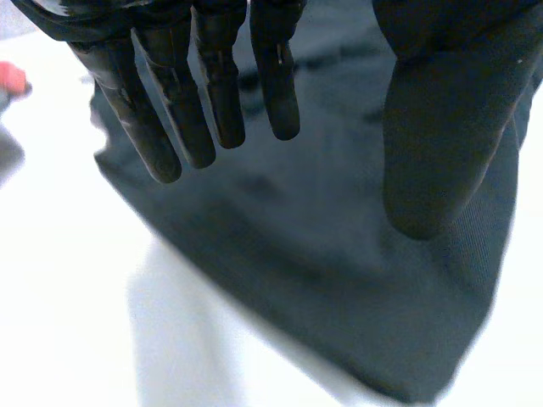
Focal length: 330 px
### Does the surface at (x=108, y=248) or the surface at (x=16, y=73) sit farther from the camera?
The more distant is the surface at (x=16, y=73).

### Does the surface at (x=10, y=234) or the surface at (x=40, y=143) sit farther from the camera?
The more distant is the surface at (x=40, y=143).

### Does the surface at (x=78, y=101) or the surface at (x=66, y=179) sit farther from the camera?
The more distant is the surface at (x=78, y=101).

